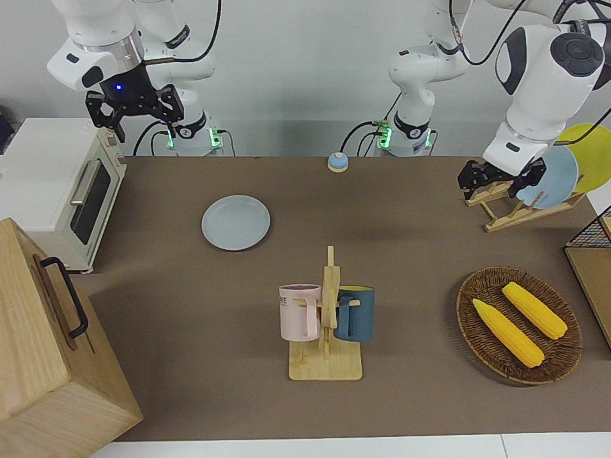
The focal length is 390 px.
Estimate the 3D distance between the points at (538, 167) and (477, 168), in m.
0.114
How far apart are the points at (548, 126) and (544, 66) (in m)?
0.095
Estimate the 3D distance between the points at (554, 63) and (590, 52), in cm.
4.6
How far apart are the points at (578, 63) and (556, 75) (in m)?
0.027
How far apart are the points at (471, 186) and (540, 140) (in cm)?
17.9
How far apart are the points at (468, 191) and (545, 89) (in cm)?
28.3
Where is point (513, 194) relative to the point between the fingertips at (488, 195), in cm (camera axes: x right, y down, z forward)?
4.2, 0.0, -2.1
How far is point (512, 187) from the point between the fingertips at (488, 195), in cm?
4.8
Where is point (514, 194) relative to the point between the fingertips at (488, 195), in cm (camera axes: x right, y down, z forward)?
4.4, 0.0, -2.1
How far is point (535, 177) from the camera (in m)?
0.759
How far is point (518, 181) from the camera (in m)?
0.763
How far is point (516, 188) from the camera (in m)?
0.800
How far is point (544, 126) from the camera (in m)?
0.602
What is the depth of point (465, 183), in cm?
77.9
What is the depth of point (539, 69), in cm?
56.4
